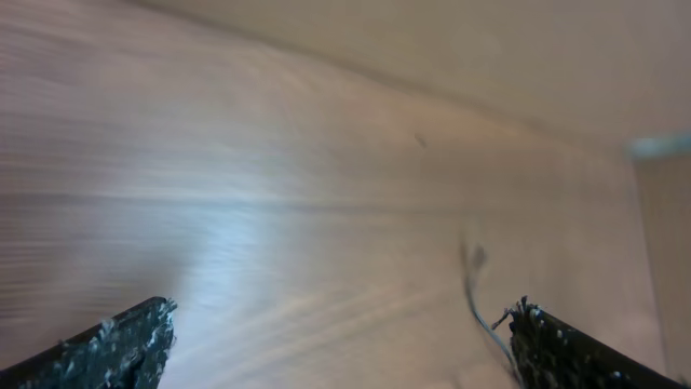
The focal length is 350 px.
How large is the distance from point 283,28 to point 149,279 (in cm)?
25.5

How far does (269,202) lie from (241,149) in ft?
0.184

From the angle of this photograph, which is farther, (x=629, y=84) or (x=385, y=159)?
(x=629, y=84)

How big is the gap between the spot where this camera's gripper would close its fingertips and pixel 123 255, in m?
0.242

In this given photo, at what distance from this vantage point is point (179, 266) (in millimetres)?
287

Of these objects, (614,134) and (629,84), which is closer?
(629,84)

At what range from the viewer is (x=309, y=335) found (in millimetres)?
340

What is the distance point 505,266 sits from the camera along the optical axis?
0.526 metres

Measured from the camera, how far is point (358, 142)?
407 mm

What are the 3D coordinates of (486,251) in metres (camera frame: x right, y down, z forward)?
(0.202, 0.081, 0.506)

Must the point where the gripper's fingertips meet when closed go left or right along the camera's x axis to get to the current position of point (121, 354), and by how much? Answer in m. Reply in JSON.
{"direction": "left", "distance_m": 0.048}

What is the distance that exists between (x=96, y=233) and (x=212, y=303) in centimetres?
10.3

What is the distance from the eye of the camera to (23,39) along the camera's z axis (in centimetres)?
25.3

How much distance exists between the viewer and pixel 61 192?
0.252 meters

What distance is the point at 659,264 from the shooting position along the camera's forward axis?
32.47 inches

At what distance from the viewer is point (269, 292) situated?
32.5 cm

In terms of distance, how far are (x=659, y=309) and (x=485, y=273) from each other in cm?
65.0

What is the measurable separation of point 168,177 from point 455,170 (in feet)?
1.190

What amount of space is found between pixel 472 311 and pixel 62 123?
1.589 feet

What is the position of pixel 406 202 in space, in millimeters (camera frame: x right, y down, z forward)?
(74, 9, 434)

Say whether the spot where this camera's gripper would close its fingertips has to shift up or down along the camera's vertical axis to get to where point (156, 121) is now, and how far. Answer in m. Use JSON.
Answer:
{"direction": "up", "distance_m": 0.096}

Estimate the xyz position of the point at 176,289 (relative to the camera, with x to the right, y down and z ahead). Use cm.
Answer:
(-13.8, 7.6, 28.3)

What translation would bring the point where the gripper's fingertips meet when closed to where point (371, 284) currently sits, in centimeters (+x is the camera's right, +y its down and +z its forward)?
(2.9, 6.5, 29.4)

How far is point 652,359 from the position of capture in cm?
77.0

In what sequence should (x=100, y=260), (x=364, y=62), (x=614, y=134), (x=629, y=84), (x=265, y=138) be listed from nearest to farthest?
(x=100, y=260), (x=265, y=138), (x=364, y=62), (x=629, y=84), (x=614, y=134)

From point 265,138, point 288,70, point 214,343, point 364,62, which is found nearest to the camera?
point 214,343
